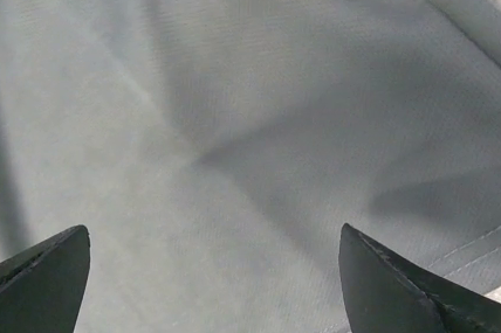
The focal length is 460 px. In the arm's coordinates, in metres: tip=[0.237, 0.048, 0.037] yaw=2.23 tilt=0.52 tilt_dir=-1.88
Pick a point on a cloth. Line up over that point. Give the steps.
Cloth: pixel (212, 84)
Spot straight below the gripper: (239, 196)
Gap right in the image ~ -0.010 m
Gap up in the image ~ 0.042 m
Image right, in the arm's axes = (cos(yaw), sin(yaw)) = (cos(2.23), sin(2.23)) = (-0.612, 0.790)
Image up, in the arm's axes = (-sin(yaw), cos(yaw)) = (-0.790, -0.612)
Move = gap right * image right + gap up * image up = -0.010 * (-0.612, 0.790) + 0.042 * (-0.790, -0.612) = (-0.027, -0.034) m
Target = tip + move = (0.237, 0.048) + (-0.027, -0.034) = (0.210, 0.014) m
Distance to move = sqrt((-0.027)**2 + (-0.034)**2) = 0.043 m
Lined up before the move (within 0.02 m)? 0.043 >= 0.02, so no
